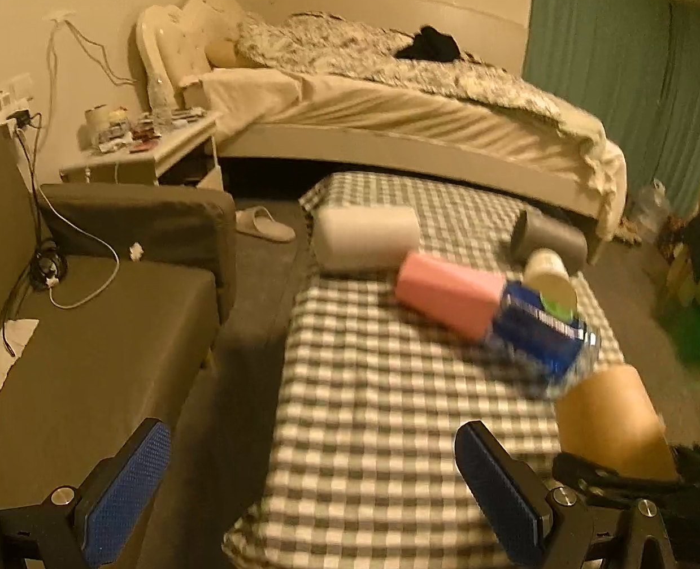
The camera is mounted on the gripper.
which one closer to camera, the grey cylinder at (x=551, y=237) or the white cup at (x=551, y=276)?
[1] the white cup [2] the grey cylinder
1
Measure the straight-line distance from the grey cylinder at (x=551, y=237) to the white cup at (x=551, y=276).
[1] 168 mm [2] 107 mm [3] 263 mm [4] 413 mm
2
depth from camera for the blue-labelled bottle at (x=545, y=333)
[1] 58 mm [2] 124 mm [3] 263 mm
3
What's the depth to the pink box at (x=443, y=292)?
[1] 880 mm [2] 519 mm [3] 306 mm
3
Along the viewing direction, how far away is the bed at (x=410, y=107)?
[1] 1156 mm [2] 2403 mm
1
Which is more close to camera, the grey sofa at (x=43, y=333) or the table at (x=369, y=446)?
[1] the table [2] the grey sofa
1
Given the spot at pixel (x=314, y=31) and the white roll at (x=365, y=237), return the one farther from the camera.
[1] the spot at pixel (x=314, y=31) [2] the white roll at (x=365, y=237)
1
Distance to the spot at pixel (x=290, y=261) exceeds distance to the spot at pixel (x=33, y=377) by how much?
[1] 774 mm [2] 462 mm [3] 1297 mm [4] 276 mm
1
